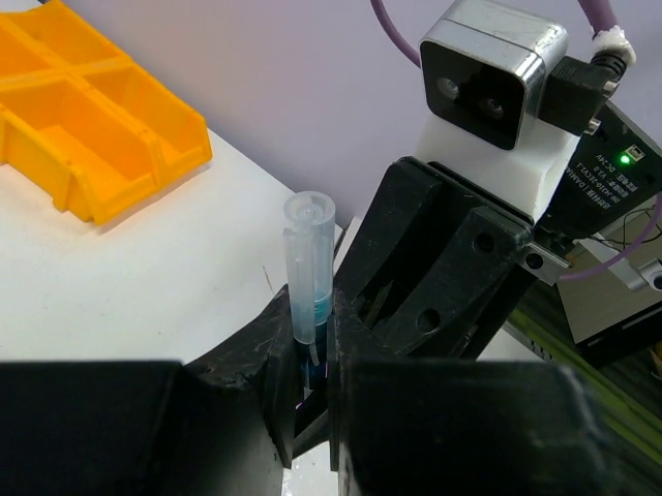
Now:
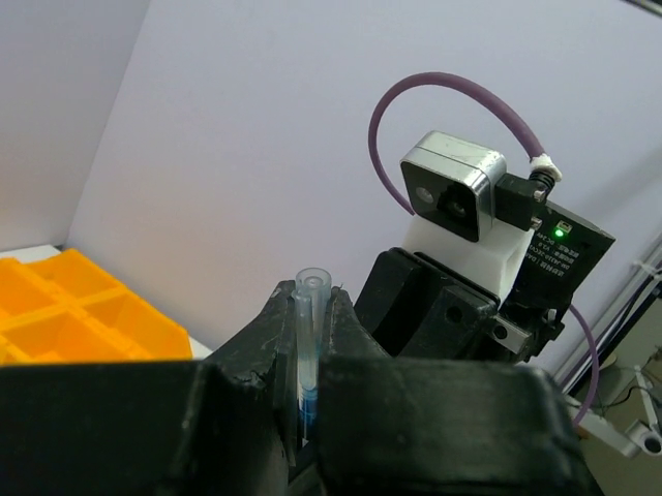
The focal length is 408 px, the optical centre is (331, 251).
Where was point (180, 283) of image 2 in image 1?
[190, 63]
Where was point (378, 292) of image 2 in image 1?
moved
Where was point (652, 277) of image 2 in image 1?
out of view
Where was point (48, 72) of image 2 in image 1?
out of view
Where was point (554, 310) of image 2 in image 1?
moved
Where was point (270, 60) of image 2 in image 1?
out of view
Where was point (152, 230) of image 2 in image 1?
out of view
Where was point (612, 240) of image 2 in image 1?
moved
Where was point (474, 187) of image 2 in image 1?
moved
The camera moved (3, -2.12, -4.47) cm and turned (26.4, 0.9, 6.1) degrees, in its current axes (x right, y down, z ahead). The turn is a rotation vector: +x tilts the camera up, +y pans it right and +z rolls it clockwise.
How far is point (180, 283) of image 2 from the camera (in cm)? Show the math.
Match in image 1: (190, 63)
Lens distortion: small
Without the rotation = (190, 63) rotated by (-26.4, -0.9, -6.1) degrees = (187, 277)
Shift in x = 187 - 180 = 7 px, too small to triangulate
Depth ≈ 86.4 cm
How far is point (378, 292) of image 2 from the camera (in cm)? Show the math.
Match in image 1: it moved, so can't triangulate
Depth ≈ 19.3 cm
